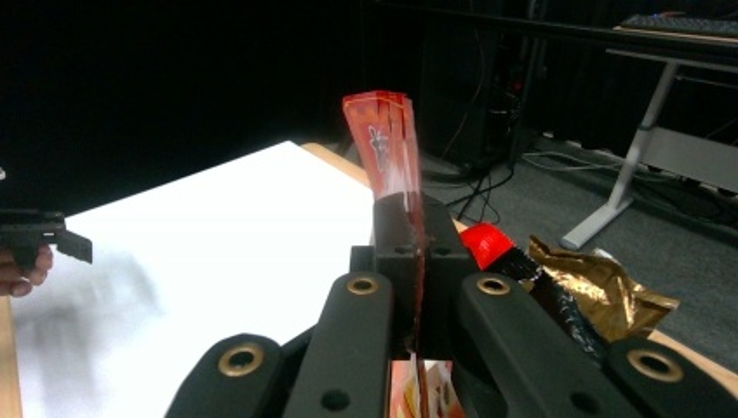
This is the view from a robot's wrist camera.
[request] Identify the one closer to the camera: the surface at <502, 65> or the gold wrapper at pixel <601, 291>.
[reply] The gold wrapper at pixel <601, 291>
